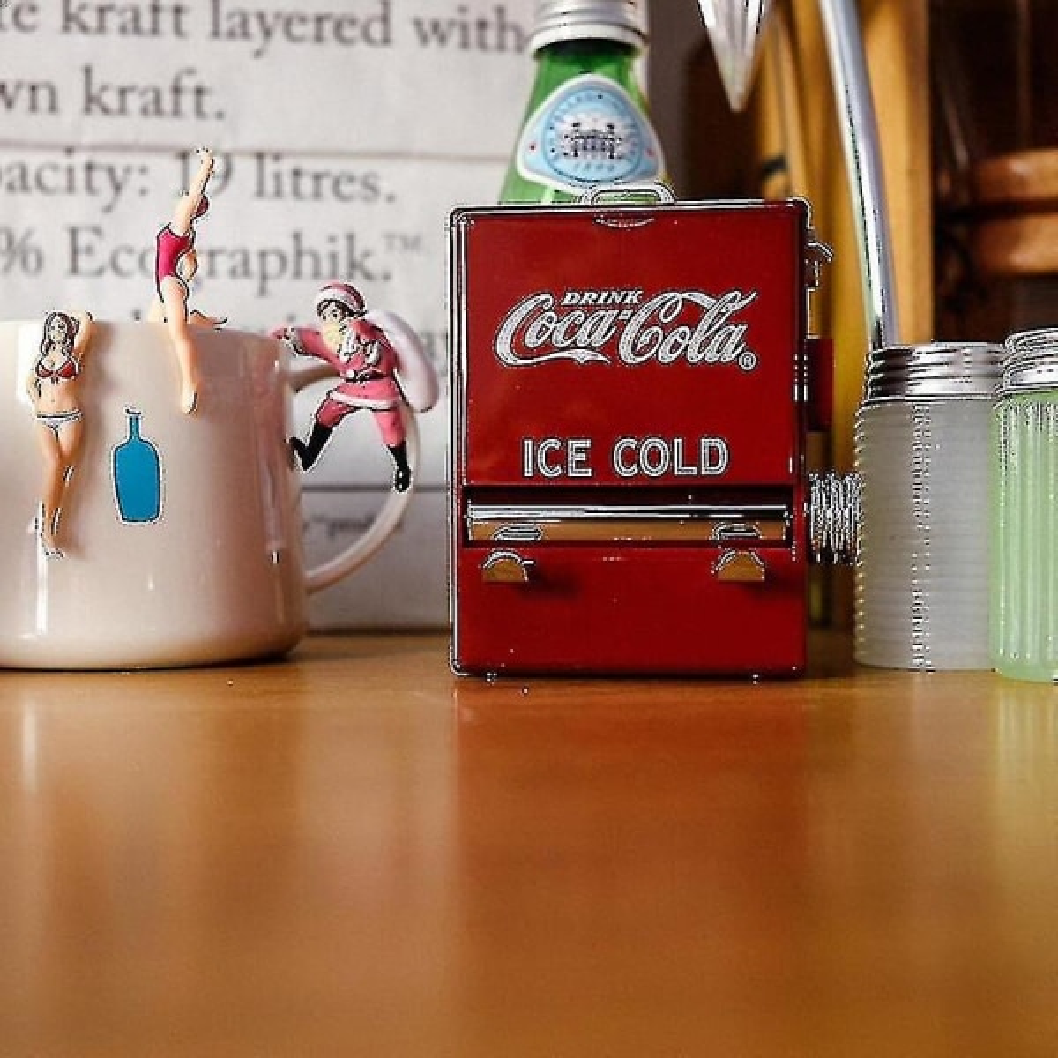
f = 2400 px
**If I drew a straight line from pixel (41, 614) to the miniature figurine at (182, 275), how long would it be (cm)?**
about 8.2 cm

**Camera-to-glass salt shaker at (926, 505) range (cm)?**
about 52.6 cm

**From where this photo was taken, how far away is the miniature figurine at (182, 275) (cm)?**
about 54.3 cm

